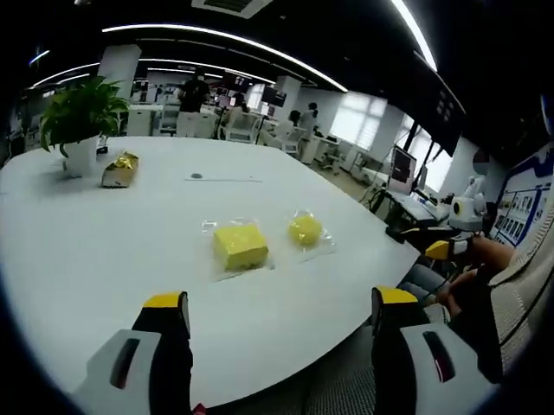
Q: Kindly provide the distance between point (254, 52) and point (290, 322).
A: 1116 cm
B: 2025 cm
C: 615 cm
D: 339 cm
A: C
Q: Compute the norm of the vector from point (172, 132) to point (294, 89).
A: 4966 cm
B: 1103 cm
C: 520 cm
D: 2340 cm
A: C
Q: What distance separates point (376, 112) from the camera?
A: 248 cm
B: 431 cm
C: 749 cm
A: B
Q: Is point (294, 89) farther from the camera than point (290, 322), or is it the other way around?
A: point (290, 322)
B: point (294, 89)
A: B
